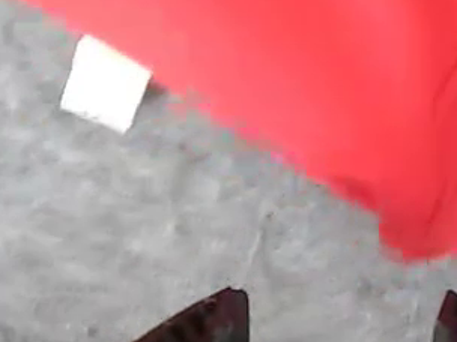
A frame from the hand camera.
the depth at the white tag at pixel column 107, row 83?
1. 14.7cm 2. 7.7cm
1
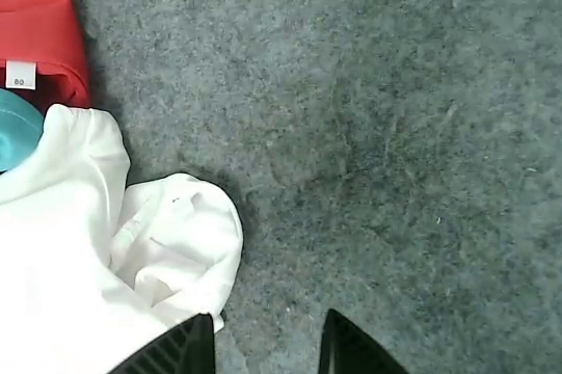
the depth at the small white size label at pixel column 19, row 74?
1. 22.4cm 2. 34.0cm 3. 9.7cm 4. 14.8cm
1
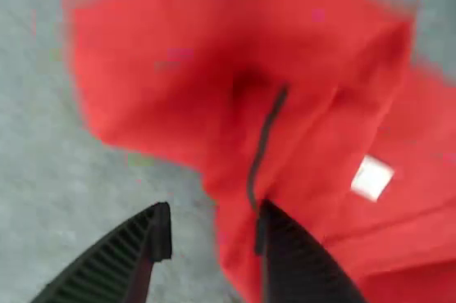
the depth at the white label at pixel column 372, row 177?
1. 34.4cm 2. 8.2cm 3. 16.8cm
3
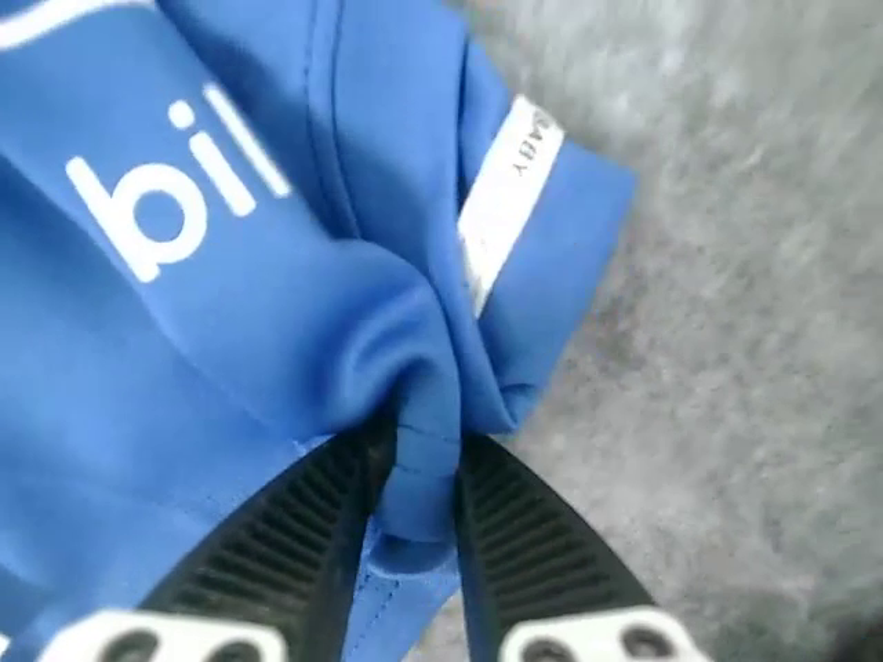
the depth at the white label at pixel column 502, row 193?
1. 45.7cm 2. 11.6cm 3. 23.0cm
2
